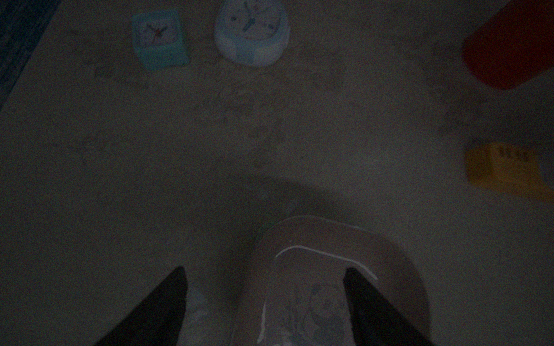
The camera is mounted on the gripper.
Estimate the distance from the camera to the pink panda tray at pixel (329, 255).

8 inches.

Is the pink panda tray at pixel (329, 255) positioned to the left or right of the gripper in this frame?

Right.

